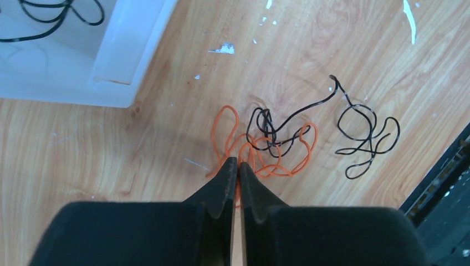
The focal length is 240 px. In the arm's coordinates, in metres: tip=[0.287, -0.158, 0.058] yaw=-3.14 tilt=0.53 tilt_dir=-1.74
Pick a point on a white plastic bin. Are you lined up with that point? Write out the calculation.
White plastic bin: pixel (82, 66)
Spot straight below the gripper: (233, 138)
Gap right in the picture ≈ -0.083 m
Gap up in the picture ≈ 0.059 m
Picture right, in the arm's axes = (cos(yaw), sin(yaw)) = (cos(-3.14), sin(-3.14)) = (-1.000, -0.002)
Picture up, in the arm's axes = (-sin(yaw), cos(yaw)) = (0.002, -1.000)
Move = gap right × picture right + gap up × picture up = -0.083 × (-1.000, -0.002) + 0.059 × (0.002, -1.000) = (0.083, -0.059) m
Target = tip + move = (0.287, -0.158) + (0.083, -0.059) = (0.370, -0.217) m
Length of the move = √(0.083² + (-0.059)²) = 0.102 m
Lined up (within 0.02 m)? 0.102 ≥ 0.02, so no
